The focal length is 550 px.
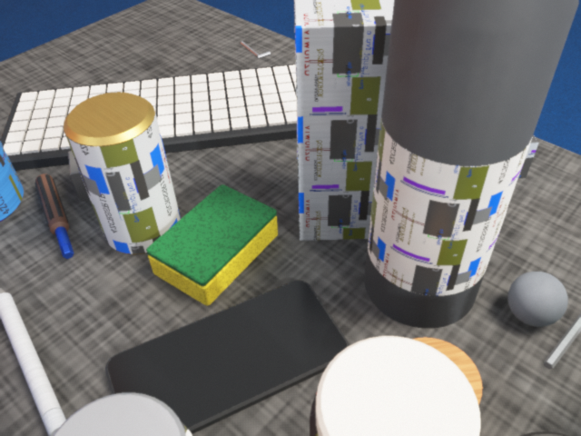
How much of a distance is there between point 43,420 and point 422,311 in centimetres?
26.5

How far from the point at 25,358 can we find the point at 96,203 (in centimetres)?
12.3

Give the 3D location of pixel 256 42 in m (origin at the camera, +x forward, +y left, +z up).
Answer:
(0.728, 0.045, 0.231)

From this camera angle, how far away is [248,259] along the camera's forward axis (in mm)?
450

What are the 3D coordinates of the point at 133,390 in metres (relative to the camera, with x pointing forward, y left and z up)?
(0.371, 0.105, -0.116)

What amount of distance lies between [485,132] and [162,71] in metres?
0.494

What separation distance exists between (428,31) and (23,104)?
50.0 centimetres

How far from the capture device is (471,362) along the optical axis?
0.338m

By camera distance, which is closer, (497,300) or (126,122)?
(126,122)

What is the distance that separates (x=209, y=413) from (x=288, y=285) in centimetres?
11.5

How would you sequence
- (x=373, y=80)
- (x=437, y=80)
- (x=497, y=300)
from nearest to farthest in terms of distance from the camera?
(x=437, y=80) → (x=373, y=80) → (x=497, y=300)

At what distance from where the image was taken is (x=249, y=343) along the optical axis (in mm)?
395

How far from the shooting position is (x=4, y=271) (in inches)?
18.09

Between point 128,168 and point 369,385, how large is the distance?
256 millimetres

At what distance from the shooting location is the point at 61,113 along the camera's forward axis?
59.2 centimetres

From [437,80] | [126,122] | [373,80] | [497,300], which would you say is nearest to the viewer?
[437,80]

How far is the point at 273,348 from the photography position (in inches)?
15.41

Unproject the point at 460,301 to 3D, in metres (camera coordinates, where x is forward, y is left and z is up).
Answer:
(0.392, -0.121, -0.059)

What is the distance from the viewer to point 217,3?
2271mm

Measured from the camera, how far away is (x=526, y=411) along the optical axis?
0.363 m

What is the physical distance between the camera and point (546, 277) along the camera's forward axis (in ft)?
1.281

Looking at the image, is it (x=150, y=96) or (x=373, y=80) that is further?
(x=150, y=96)
